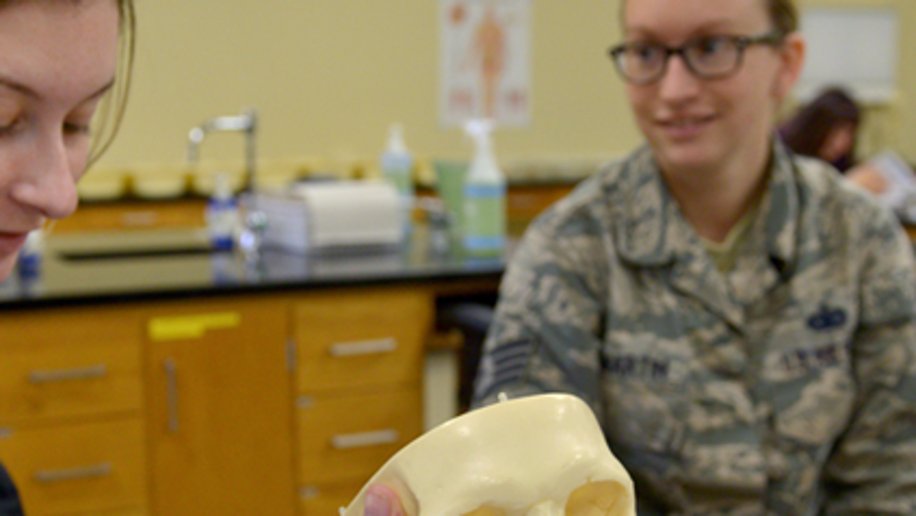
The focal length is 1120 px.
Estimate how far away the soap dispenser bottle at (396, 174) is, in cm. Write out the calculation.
Opposite edges: (402, 128), (402, 241)
Physical size ≈ 38.5 cm
Apparent size = 241 - 128 = 113 px
Depth = focal length · physical size / apparent size = 1120 · 38.5 / 113 = 381.6 cm
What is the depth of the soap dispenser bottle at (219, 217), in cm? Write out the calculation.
Opposite edges: (222, 172), (221, 252)
Physical size ≈ 24.8 cm
Apparent size = √((222 - 221)² + (252 - 172)²) = 80 px
Depth = focal length · physical size / apparent size = 1120 · 24.8 / 80 = 347.2 cm
